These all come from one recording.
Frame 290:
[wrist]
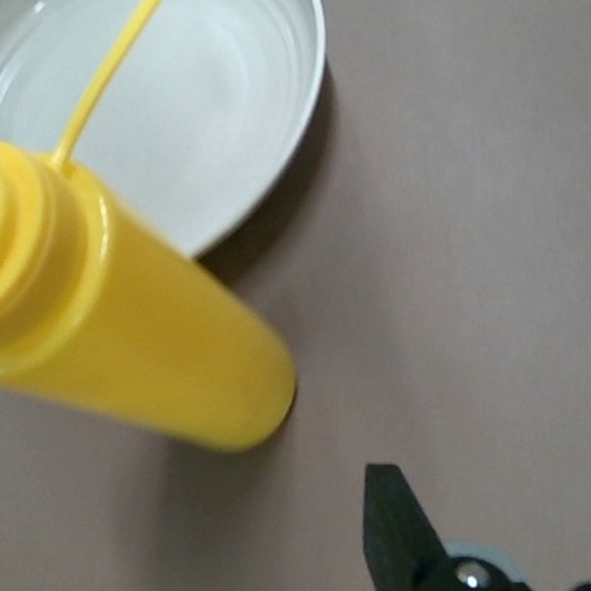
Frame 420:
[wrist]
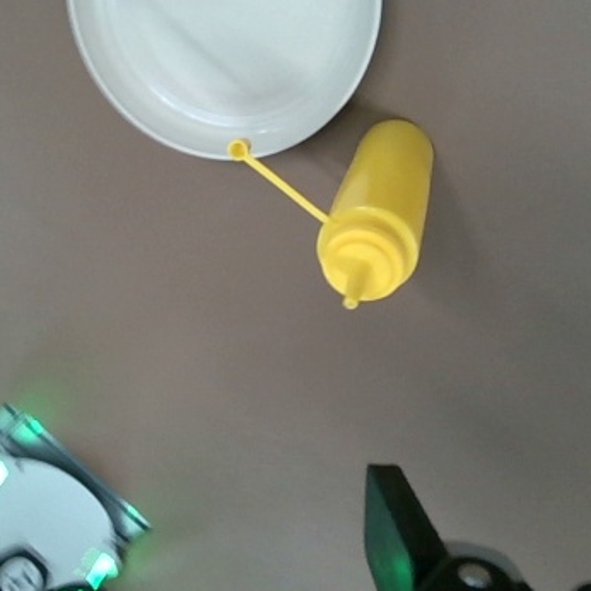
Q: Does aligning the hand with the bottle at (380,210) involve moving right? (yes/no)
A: Yes
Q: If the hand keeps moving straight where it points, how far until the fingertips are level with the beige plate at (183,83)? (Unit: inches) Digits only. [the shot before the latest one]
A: 5.8
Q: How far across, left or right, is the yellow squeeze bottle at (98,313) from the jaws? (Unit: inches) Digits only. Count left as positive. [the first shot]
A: 0.4
